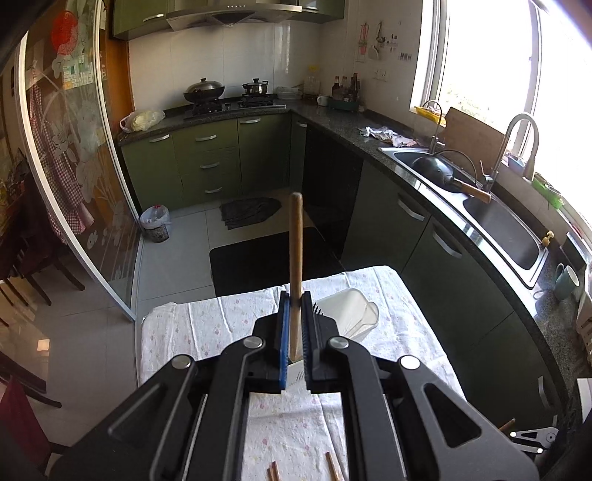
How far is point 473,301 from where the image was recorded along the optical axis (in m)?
0.515

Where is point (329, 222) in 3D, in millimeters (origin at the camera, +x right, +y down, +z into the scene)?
(223, -129, 1410)

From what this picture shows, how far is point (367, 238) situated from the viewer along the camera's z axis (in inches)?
41.23

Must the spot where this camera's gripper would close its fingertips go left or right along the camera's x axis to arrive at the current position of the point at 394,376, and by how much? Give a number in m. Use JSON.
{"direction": "right", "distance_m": 0.034}

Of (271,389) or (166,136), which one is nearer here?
(271,389)

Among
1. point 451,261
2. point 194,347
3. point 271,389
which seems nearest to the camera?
point 271,389

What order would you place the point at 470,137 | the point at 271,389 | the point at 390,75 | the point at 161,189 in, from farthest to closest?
the point at 161,189
the point at 390,75
the point at 470,137
the point at 271,389

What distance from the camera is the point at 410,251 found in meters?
0.775

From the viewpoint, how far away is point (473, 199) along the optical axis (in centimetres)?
67.5

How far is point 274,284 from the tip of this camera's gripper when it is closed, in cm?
124.0

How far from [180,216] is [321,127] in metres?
1.364

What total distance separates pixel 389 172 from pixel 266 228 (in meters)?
1.123

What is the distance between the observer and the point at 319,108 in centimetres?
151.2

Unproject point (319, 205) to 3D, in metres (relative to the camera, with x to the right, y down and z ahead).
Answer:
(0.172, -0.246, 1.502)

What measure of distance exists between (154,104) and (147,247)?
4.141 ft

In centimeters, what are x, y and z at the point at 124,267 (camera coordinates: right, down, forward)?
(-107.7, 15.8, 114.4)

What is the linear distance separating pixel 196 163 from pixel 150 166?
0.366m

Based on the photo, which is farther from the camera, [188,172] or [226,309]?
[188,172]

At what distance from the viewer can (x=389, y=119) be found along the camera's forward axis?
1.315 metres

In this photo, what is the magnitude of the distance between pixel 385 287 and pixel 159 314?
0.511 meters

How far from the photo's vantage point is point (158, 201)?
160.5cm

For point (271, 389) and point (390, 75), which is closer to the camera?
point (271, 389)

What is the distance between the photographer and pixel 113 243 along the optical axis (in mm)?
1054

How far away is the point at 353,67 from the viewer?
4.601 ft

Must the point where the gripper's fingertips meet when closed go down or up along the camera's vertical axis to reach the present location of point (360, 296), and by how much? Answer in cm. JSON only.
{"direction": "down", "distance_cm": 3.7}

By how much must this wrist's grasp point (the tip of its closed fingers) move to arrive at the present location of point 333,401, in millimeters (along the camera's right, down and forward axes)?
(65, 229, 178)

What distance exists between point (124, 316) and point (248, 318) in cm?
123.2
